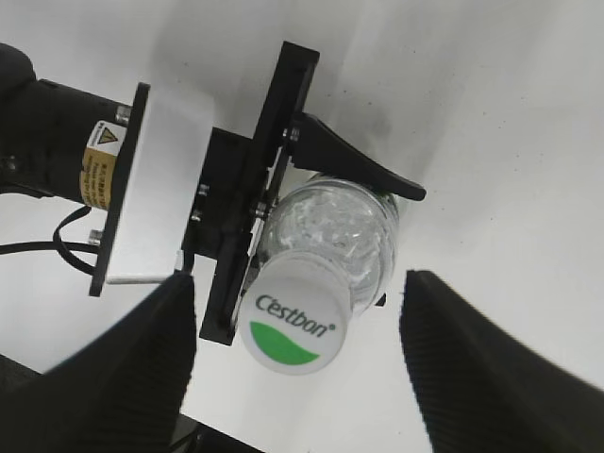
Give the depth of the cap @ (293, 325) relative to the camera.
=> Around 12.4 centimeters
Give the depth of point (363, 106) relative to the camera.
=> Around 28.4 centimeters
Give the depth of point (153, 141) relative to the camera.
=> Around 14.2 centimeters
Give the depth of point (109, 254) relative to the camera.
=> Around 14.9 centimeters
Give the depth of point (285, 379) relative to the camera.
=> Around 33.6 centimeters
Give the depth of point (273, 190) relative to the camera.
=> Around 22.0 centimeters
